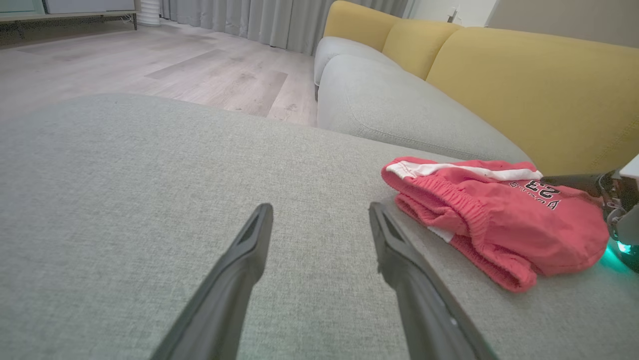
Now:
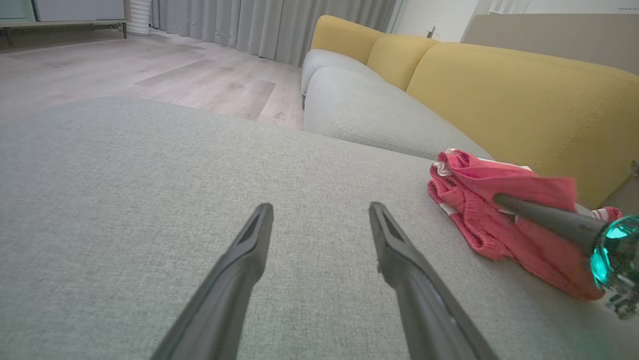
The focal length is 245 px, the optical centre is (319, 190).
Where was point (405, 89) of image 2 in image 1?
[425, 78]
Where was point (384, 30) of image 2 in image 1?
[401, 15]
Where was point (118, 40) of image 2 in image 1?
[128, 31]
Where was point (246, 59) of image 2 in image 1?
[257, 49]
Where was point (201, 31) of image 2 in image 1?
[211, 20]
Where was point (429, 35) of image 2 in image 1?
[450, 19]
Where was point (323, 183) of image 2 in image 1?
[351, 199]
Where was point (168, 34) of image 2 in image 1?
[179, 25]
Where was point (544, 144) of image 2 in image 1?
[587, 141]
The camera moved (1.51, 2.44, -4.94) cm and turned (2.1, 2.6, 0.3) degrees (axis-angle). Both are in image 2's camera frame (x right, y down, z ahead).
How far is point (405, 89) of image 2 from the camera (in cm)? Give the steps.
Match in image 1: (425, 78)
Lens distortion: small
Corrected for the turn = (425, 78) rotated by (-2.1, -2.6, -0.3) degrees = (410, 90)
Shift in x = 410 - 405 = 5 px, too small to triangulate
Estimated depth ≈ 161.7 cm
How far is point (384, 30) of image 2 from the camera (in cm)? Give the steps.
Match in image 1: (401, 15)
Lens distortion: small
Corrected for the turn = (401, 15) rotated by (-2.1, -2.6, -0.3) degrees = (386, 30)
Shift in x = 386 - 384 = 2 px, too small to triangulate
Estimated depth ≈ 317.3 cm
